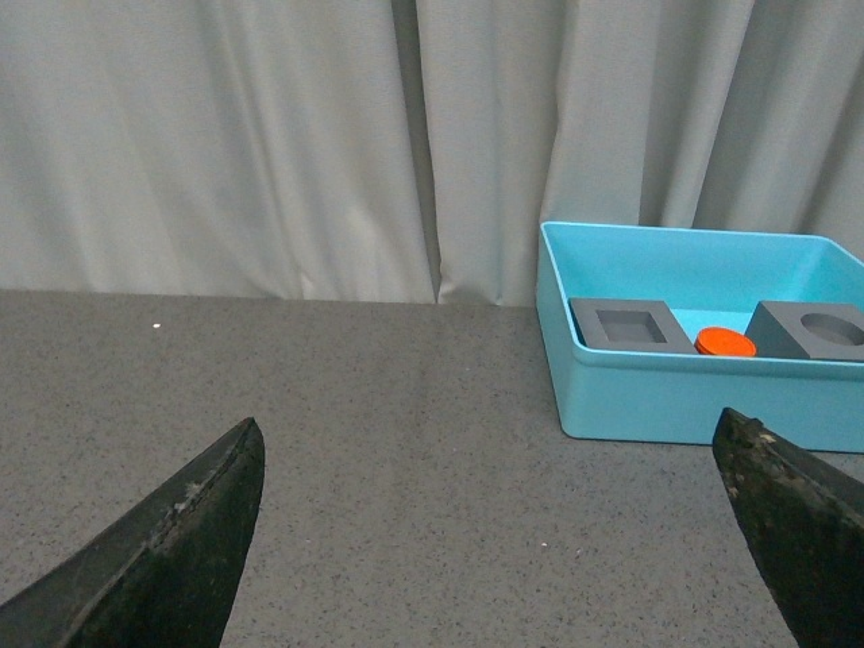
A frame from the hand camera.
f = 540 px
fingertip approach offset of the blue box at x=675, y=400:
0.268 metres
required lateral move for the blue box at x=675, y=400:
right
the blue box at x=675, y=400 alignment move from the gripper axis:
right by 0.187 metres and down by 0.197 metres
